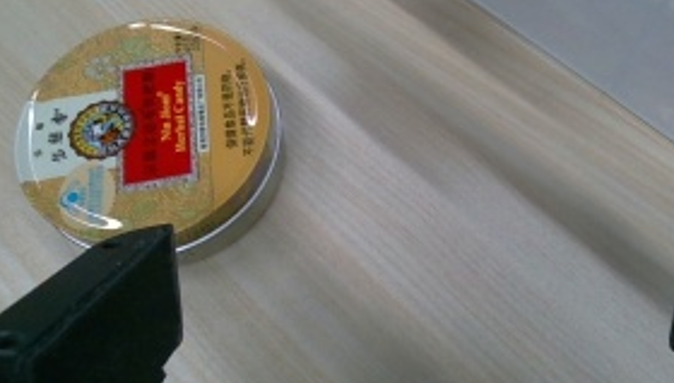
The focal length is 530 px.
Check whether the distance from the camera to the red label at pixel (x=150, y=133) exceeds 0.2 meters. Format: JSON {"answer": false}
